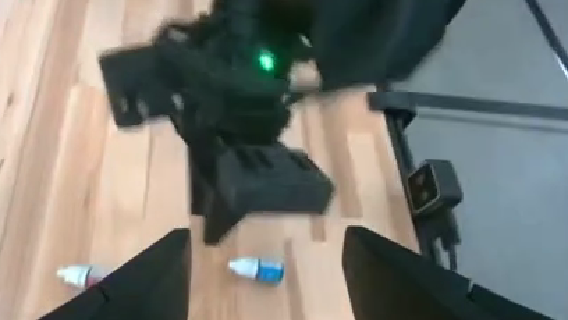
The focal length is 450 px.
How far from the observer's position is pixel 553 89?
2.069m

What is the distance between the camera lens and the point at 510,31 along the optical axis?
7.362ft

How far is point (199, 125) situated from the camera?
0.839ft

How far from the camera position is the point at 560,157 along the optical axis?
1838 millimetres

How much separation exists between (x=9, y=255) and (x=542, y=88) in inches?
86.27

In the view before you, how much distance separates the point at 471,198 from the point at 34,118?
1489 millimetres

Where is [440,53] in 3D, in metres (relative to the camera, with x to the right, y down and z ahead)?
(0.663, -0.456, 2.024)

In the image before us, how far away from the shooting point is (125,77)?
22.7 cm

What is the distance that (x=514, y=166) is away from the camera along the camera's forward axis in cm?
175.4

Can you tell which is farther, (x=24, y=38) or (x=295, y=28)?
(x=24, y=38)

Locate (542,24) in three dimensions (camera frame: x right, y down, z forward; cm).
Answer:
(124.5, -65.9, 234.5)

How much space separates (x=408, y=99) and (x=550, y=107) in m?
1.709

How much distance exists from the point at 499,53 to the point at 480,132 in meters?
0.524

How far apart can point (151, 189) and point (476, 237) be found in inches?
53.31

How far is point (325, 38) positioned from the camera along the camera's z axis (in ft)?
0.623

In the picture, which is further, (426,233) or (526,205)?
(526,205)

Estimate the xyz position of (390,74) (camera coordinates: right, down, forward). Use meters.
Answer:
(0.047, -0.038, 0.208)

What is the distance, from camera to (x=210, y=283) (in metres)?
0.394

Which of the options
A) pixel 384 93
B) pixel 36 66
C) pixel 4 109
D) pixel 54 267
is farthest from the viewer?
pixel 384 93

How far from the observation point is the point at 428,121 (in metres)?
1.774

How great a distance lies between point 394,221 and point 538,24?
2.277 metres

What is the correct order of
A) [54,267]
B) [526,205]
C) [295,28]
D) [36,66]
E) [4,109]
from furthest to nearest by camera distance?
[526,205] → [36,66] → [4,109] → [54,267] → [295,28]

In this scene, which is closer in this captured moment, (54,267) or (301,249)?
(54,267)
